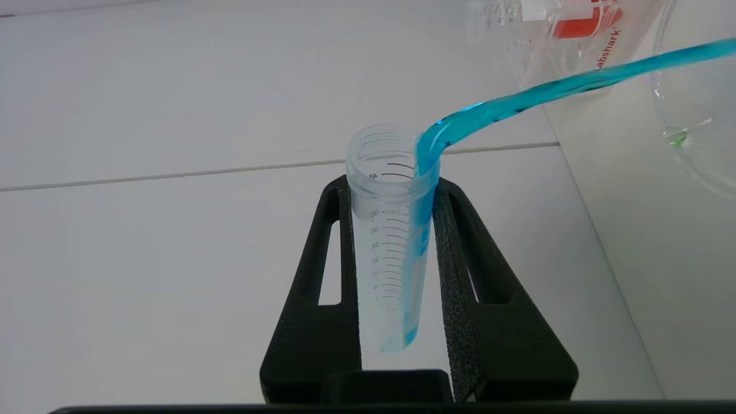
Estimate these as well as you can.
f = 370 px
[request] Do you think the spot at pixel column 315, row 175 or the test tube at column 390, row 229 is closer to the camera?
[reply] test tube at column 390, row 229
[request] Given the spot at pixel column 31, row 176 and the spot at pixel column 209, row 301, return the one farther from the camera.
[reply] spot at pixel column 31, row 176
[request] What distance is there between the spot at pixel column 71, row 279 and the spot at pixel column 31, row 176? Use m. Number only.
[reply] 0.171
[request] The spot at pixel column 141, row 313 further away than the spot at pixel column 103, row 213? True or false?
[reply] False.
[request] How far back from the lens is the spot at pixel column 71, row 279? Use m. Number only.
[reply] 0.389
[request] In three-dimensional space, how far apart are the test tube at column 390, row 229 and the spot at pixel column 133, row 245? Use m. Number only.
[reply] 0.382
